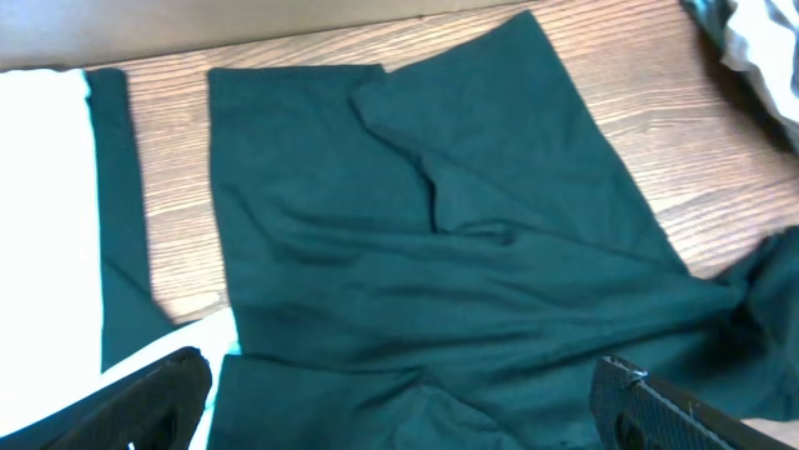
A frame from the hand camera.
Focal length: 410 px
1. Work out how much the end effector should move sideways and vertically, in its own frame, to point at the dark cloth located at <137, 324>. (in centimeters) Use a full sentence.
Move the gripper 23.8 cm to the left and 16.8 cm down.
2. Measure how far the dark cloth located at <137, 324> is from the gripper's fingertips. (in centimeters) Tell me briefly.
36.3 cm.
